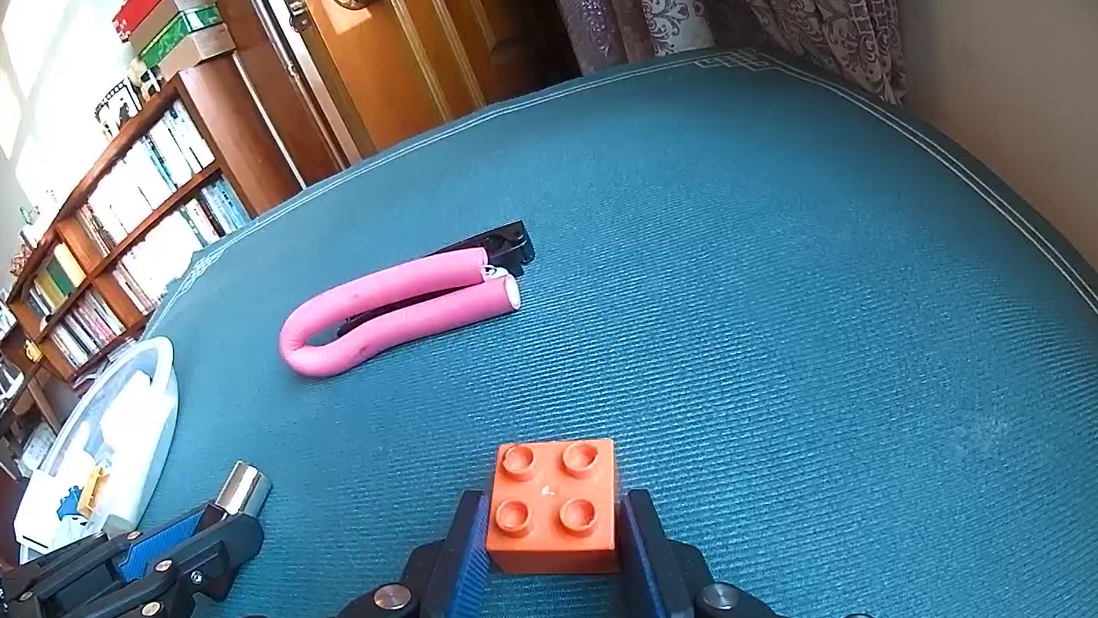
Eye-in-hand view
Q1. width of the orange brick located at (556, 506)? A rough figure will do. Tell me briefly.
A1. Maybe 0.03m.

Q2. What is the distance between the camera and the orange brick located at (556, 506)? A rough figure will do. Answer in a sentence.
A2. It's about 0.11m away.

